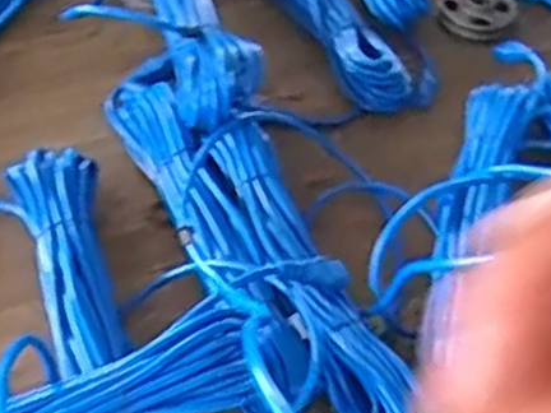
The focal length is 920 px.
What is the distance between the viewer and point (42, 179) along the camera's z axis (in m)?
0.797

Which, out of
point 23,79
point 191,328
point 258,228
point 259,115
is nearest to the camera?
point 191,328

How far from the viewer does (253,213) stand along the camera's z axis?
31.09 inches

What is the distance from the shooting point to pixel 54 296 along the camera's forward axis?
2.395 ft

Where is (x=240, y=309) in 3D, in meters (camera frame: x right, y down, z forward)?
(-0.025, 0.074, 0.679)

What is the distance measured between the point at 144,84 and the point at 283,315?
0.321 metres

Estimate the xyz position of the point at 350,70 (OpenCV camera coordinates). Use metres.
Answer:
(0.076, -0.138, 0.932)

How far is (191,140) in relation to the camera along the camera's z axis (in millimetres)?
835

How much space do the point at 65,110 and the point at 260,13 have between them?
277 mm

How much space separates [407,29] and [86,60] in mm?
346

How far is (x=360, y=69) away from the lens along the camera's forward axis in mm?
928

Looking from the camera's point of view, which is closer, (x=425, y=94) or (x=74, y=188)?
(x=74, y=188)

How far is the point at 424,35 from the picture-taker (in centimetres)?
103.0

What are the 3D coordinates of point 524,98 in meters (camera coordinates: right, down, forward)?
(0.248, -0.107, 0.900)

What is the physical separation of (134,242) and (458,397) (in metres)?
0.707

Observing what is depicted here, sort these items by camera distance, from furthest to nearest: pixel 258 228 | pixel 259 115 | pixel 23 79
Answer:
pixel 23 79 > pixel 259 115 > pixel 258 228

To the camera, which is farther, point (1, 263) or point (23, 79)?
point (23, 79)

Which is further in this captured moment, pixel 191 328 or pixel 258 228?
pixel 258 228

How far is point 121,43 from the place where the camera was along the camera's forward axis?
3.183 feet

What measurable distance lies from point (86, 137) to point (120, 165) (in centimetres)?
5.7

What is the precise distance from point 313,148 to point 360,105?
0.100 metres

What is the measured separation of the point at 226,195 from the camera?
804 millimetres

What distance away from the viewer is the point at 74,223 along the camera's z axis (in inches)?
30.69
